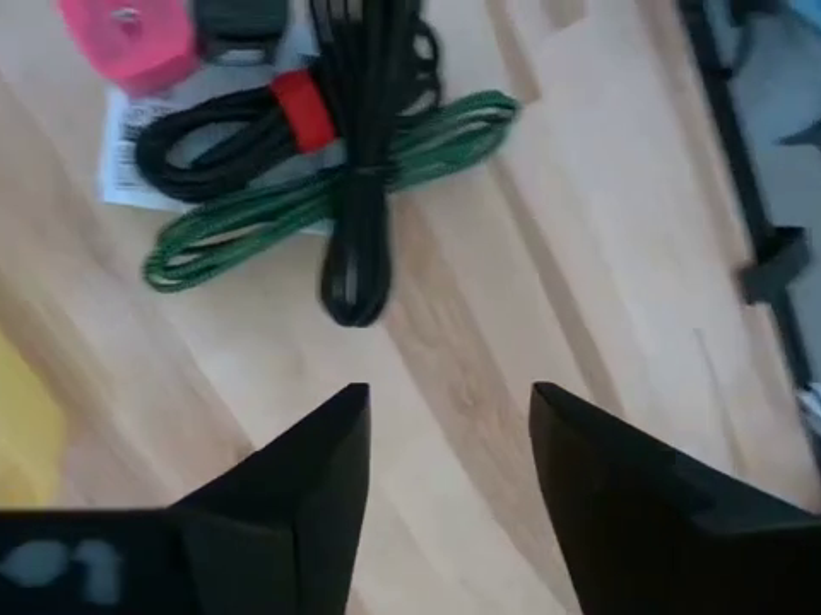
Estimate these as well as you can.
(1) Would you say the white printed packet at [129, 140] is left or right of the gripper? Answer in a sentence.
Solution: From the hand's current position, the white printed packet at [129, 140] is to the left.
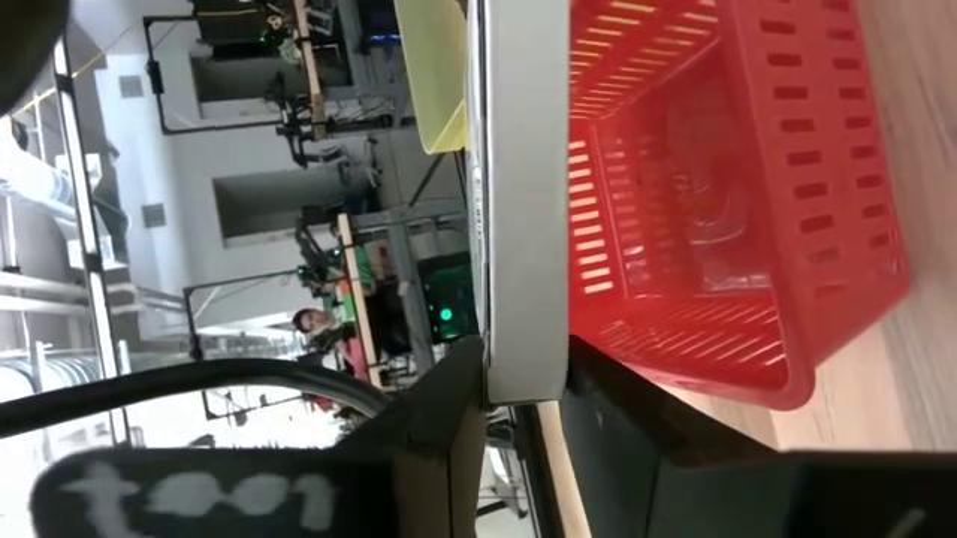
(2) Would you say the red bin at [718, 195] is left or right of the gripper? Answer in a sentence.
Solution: From the hand's current position, the red bin at [718, 195] is to the right.
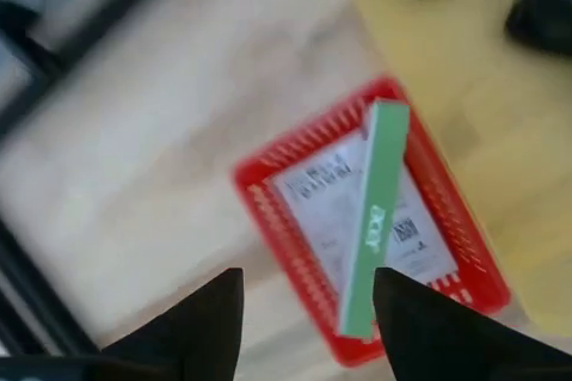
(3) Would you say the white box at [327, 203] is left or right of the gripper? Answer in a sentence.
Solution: From the hand's current position, the white box at [327, 203] is to the right.
